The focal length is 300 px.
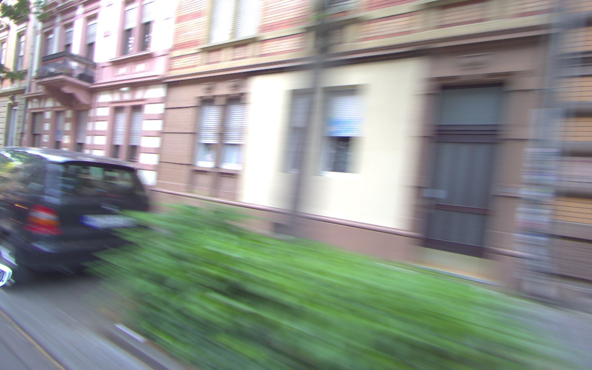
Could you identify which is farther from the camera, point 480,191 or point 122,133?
point 122,133

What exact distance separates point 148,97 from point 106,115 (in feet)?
8.38

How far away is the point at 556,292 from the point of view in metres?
4.54

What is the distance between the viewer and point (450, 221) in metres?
5.57

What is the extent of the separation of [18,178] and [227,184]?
16.4 feet

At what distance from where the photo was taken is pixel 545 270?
4.60 m

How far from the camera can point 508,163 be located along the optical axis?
503 centimetres

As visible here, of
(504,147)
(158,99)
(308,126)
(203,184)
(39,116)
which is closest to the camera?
(308,126)

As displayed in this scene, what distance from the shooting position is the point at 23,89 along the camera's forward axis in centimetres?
1525

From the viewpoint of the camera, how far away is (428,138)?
228 inches

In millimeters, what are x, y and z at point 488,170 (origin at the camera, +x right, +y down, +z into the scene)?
(3348, -380, 5320)

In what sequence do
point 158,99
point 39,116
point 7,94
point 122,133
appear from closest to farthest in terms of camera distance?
point 158,99 < point 122,133 < point 39,116 < point 7,94

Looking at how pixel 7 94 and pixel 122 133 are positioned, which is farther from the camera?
pixel 7 94

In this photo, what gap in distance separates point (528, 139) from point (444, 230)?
193 centimetres

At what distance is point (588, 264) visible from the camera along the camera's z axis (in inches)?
173

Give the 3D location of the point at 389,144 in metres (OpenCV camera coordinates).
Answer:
(1.81, -0.93, 5.98)

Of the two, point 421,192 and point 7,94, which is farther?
point 7,94

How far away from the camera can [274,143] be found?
7.40 metres

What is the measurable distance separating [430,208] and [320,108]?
3945 mm

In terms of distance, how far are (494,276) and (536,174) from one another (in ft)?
5.63

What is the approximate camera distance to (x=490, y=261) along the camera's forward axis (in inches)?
205

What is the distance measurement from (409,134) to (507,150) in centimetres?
161

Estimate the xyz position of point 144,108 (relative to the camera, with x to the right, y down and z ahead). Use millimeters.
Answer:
(-5031, -2677, 10034)
